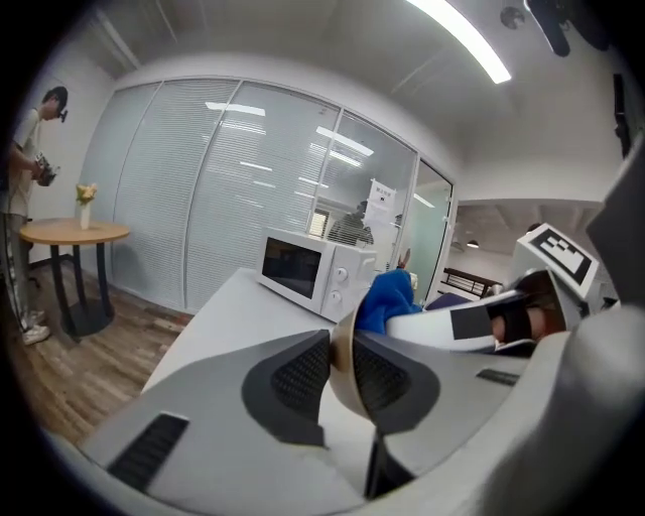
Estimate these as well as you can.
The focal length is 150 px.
Operator: How far away from the viewer does the bowl at pixel column 342, row 354 sit, in cm?
Robot: The bowl at pixel column 342, row 354 sits 9.5cm from the camera.
Operator: Tell me which of the point at column 406, row 295 and the point at column 446, row 238 is more distant from the lens.
Robot: Seen from the camera, of the point at column 406, row 295 and the point at column 446, row 238 the further one is the point at column 446, row 238.
Operator: Distance between the point at column 318, row 167 and the bowl at pixel column 342, row 354 please
Answer in cm.
Robot: The bowl at pixel column 342, row 354 lies at a distance from the point at column 318, row 167 of about 150.3cm.
Operator: Estimate the real-world distance between the point at column 456, row 299 and the point at column 446, row 238. Answer in cm.
Robot: The estimated distance from the point at column 446, row 238 to the point at column 456, row 299 is 163.3cm.
Operator: Checking: how far is the point at column 456, row 299 from my camera right now, in cm?
Robot: The depth of the point at column 456, row 299 is 90.9cm.
Operator: What's the front-to-back distance from the point at column 421, row 315 to the point at column 291, row 321, relative to the camera, in cm?
Robot: The camera's distance to the point at column 291, row 321 is greater than its distance to the point at column 421, row 315 by 34.4cm.
Operator: Estimate the distance from the camera to the point at column 318, row 167. Answer in cm.
Robot: The depth at the point at column 318, row 167 is 130.8cm.
